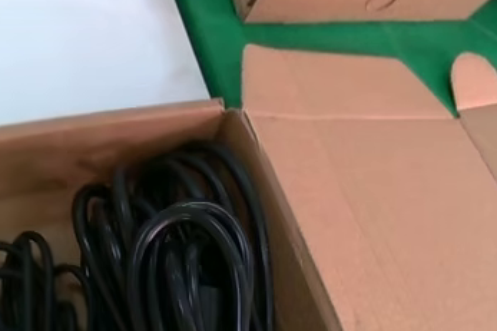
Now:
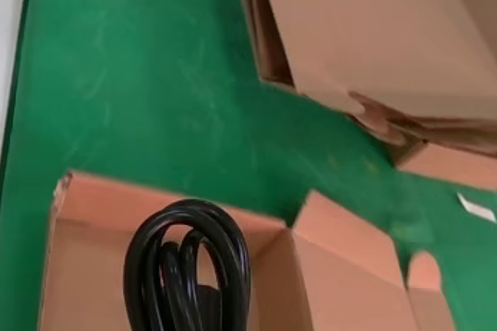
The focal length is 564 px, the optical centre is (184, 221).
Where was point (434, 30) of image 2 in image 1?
out of view
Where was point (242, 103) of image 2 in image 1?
out of view
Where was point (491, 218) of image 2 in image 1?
out of view
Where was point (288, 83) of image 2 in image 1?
out of view
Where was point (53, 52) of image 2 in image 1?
out of view
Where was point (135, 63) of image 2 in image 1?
out of view
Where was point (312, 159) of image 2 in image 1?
out of view
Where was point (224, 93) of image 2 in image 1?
out of view
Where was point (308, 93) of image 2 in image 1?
out of view
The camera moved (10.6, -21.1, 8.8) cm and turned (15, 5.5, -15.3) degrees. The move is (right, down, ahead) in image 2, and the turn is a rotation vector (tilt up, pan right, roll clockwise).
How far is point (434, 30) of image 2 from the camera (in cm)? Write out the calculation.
Match in image 1: out of view, so can't triangulate
Depth by eye ≈ 52.7 cm
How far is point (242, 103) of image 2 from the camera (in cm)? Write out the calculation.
Match in image 1: out of view, so can't triangulate
Depth by eye ≈ 58.1 cm
